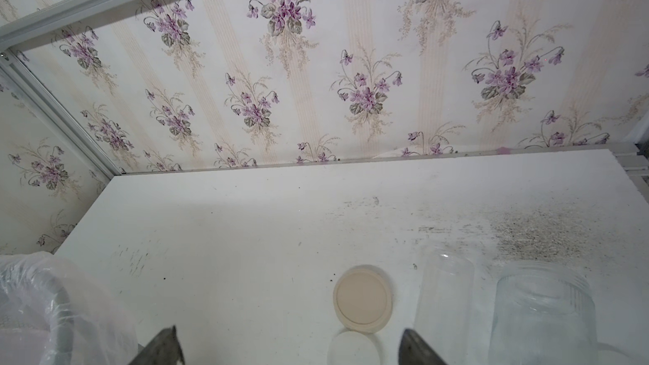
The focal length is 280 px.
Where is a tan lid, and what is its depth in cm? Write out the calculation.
Pixel: (362, 299)
Opposite edges: (334, 298), (392, 298)
Size in pixels = 392 - 334 = 58 px
True size ≈ 7.9 cm
Depth = focal length × true size / size in pixels = 280 × 7.9 / 58 = 38.1 cm
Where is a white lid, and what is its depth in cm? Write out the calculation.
Pixel: (354, 363)
Opposite edges: (327, 363), (381, 363)
Size in pixels = 381 - 327 = 54 px
True size ≈ 6.8 cm
Depth = focal length × true size / size in pixels = 280 × 6.8 / 54 = 35.3 cm
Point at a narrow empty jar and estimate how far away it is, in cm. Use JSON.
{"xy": [443, 296], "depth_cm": 37.6}
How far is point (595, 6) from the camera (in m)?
0.374
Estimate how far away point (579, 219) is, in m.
0.391
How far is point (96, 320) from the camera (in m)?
0.199
